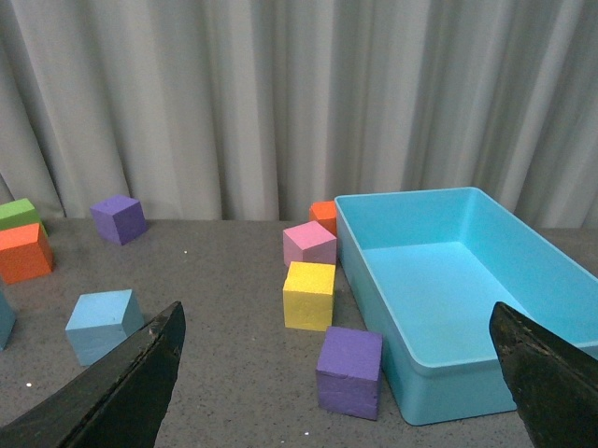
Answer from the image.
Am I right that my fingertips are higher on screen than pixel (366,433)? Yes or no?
yes
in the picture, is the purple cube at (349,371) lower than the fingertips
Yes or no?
yes
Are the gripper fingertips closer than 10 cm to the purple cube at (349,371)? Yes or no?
no
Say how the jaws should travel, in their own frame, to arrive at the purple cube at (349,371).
right: 3.8 cm, down: 21.7 cm, forward: 15.6 cm
